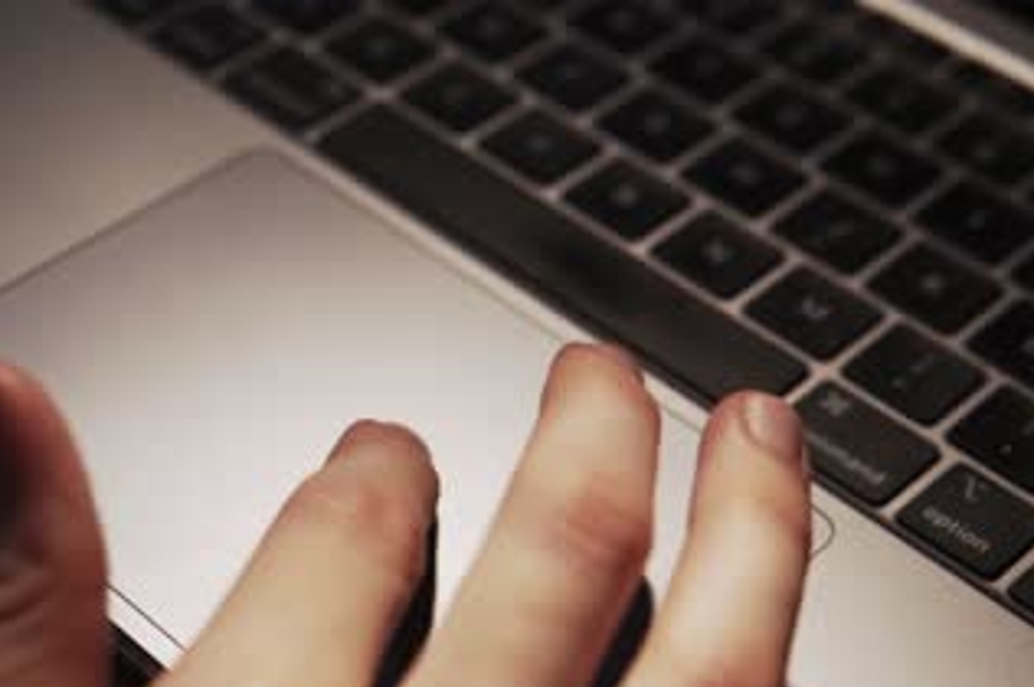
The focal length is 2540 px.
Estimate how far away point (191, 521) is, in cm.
39.1
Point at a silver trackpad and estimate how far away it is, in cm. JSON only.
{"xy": [263, 377], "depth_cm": 41.4}
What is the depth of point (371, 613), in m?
0.356
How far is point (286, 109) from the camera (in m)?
0.462
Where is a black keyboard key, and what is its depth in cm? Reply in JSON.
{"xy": [561, 260], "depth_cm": 43.5}
